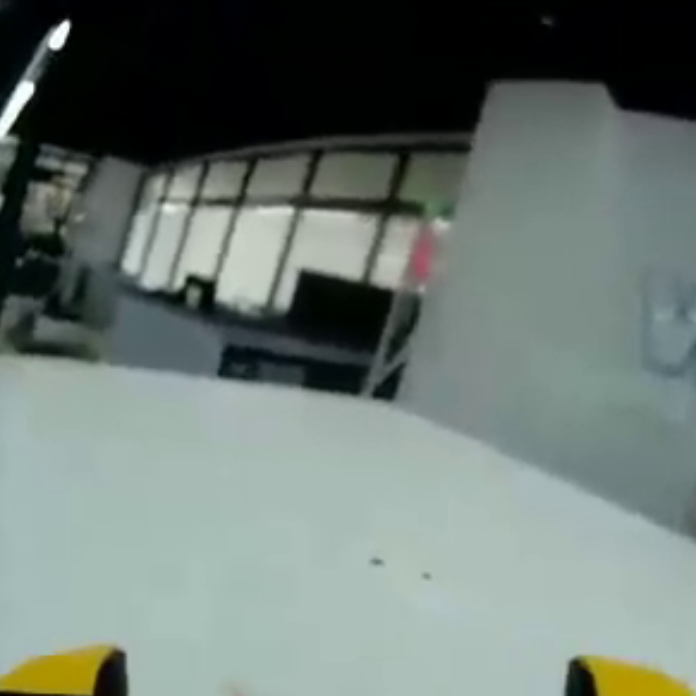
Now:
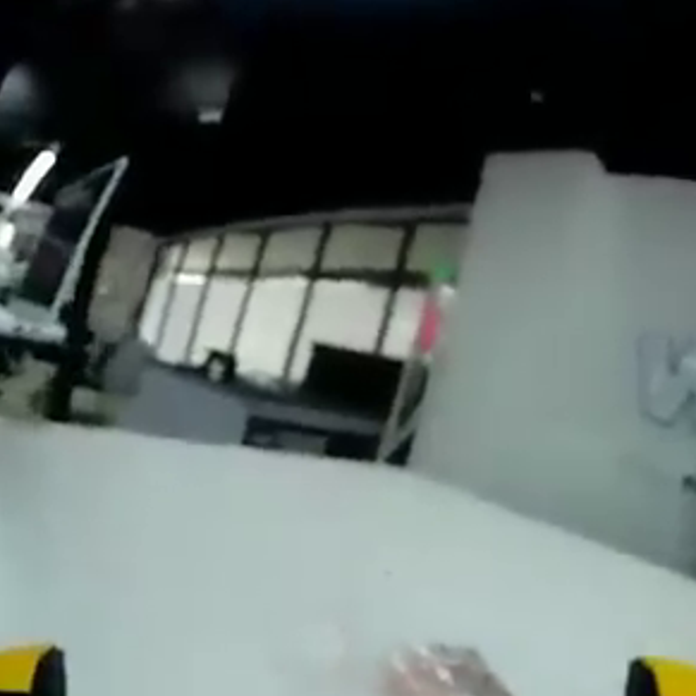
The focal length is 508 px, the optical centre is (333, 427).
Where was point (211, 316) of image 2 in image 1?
[195, 245]
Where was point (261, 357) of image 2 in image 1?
[245, 285]
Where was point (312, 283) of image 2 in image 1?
[299, 211]
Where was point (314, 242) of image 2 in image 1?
[302, 170]
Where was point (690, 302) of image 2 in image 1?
out of view
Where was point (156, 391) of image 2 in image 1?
[130, 318]
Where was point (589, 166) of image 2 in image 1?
[600, 99]
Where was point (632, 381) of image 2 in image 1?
[637, 325]
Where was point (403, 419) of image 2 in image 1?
[392, 350]
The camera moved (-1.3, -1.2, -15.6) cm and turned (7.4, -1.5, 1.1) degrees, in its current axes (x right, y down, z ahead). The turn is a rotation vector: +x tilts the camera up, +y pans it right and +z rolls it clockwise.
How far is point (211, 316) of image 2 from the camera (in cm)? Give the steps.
Same point in image 1: (195, 245)
Lens distortion: too large to triangulate
Estimated depth ≈ 524.9 cm
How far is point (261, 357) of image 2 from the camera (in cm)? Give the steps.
Same point in image 1: (245, 285)
Lens distortion: small
With the camera's turn undone = (245, 285) rotated by (-7.4, 1.5, -1.1) degrees = (259, 356)
Shift in x = 259 - 261 = -2 px, too small to triangulate
Estimated depth ≈ 478.6 cm
